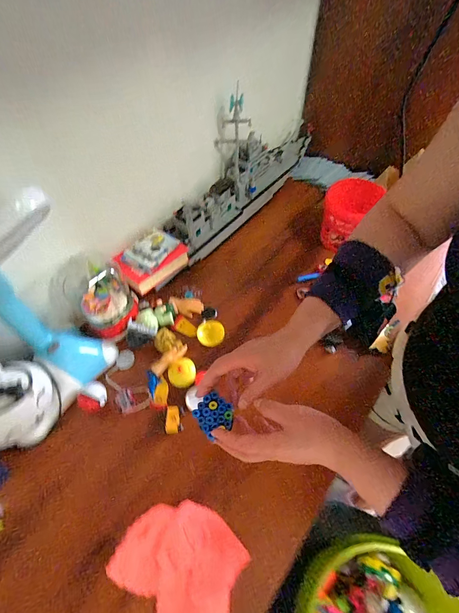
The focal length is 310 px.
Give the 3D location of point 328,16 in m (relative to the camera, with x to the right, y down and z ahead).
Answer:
(0.216, -0.637, 0.674)

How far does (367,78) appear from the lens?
0.83 m

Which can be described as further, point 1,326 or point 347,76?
point 347,76

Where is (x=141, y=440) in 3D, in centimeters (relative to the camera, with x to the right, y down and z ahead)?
(-14.3, 21.9, 50.2)

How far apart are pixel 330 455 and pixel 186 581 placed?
270 millimetres

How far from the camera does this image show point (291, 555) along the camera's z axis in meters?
0.43

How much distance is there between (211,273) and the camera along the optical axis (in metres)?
0.69

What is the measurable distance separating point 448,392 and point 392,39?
2.859 feet

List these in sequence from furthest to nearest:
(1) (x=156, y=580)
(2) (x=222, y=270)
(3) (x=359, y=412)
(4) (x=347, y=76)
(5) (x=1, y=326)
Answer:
(4) (x=347, y=76)
(2) (x=222, y=270)
(3) (x=359, y=412)
(5) (x=1, y=326)
(1) (x=156, y=580)

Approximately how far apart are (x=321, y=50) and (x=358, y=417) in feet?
2.71

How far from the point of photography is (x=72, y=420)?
52.2 cm

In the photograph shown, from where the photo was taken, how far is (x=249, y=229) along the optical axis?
75.1 cm

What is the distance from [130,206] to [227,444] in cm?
57.5

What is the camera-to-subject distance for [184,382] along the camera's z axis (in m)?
0.56

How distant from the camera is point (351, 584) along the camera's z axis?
0.56m

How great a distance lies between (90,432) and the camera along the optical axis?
51.4 centimetres

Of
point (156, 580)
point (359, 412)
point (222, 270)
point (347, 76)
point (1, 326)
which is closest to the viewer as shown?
point (156, 580)

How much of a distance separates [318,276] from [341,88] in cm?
53.7

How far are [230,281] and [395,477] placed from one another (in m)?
0.48

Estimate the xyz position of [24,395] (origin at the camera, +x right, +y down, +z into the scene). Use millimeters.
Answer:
(-291, 126, 436)

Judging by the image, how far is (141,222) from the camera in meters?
0.77

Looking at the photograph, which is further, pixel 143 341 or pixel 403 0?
pixel 403 0

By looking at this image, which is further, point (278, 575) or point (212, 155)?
point (212, 155)
